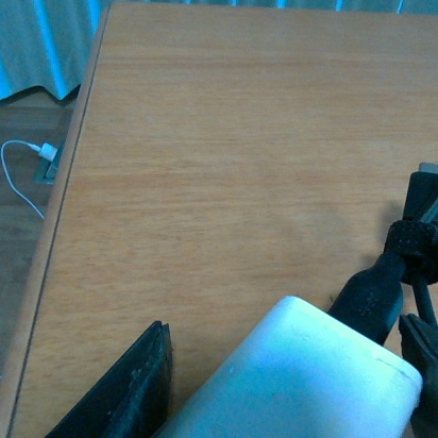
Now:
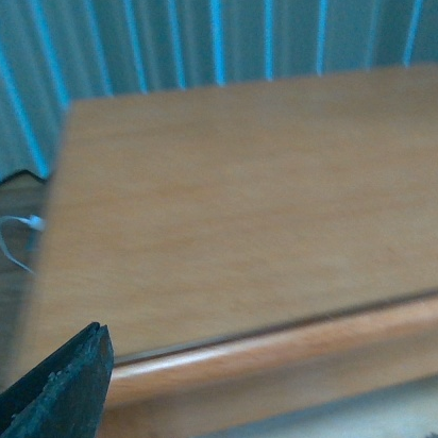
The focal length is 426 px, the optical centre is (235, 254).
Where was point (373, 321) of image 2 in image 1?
out of view
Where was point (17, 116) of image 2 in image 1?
[38, 22]
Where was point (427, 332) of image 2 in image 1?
out of view
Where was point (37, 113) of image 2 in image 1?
[61, 21]
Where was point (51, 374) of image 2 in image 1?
on the gripper
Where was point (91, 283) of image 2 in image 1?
hidden
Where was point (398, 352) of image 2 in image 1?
out of view
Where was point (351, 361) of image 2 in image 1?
out of view
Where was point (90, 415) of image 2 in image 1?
on the gripper
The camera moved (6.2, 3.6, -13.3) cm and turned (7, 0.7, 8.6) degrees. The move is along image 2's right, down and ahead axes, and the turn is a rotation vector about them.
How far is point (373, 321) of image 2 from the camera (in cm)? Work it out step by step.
Same point in image 1: out of view, so can't triangulate
Estimated depth ≈ 21.8 cm
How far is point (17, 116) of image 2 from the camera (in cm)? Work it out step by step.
Same point in image 1: (38, 22)
Lens distortion: small
Without the rotation = (38, 22) rotated by (-7, -0.7, -8.6) degrees = (15, 114)
Parallax in x = 15 - 17 = -2 px, too small to triangulate
Estimated depth ≈ 128.8 cm
